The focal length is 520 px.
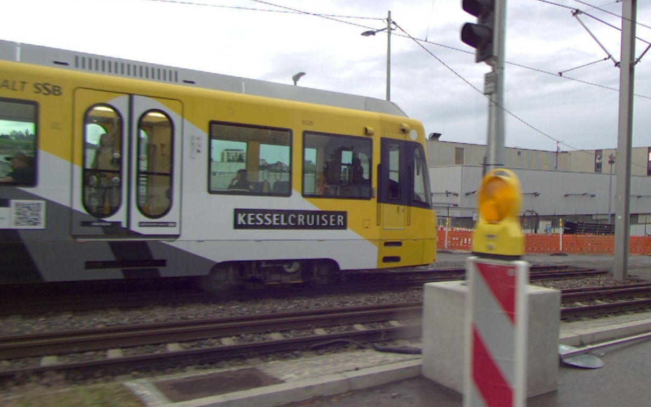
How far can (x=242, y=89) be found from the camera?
9123 mm

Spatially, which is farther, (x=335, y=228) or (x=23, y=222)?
(x=335, y=228)

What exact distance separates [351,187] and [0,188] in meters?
5.75

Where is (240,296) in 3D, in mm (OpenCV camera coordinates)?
(-1395, 1494, 8860)

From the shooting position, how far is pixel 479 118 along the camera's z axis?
448 cm

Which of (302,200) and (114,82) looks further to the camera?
(302,200)

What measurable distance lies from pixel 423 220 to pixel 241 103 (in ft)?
14.5

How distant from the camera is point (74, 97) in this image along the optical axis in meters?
8.03

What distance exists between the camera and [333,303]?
26.9ft

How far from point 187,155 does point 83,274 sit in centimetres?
321

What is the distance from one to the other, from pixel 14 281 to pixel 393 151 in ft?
23.5

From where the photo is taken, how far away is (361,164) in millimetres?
10128

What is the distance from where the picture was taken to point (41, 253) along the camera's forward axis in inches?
310

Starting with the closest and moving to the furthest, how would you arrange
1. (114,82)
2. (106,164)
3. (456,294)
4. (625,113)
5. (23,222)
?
(456,294) → (23,222) → (114,82) → (106,164) → (625,113)

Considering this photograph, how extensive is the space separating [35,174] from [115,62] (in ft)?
6.72

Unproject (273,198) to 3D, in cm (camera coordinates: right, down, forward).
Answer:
(-89, -7, 938)

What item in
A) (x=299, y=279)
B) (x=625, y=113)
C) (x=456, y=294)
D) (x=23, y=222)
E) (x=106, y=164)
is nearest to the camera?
(x=456, y=294)

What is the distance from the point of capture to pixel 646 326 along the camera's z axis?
20.7 feet

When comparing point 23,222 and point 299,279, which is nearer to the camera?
point 23,222

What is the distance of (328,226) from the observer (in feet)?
32.3

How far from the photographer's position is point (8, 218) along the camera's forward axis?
767 cm

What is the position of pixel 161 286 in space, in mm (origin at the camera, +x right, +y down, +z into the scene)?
(-2777, 1370, 9198)

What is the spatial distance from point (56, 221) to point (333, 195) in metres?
4.51
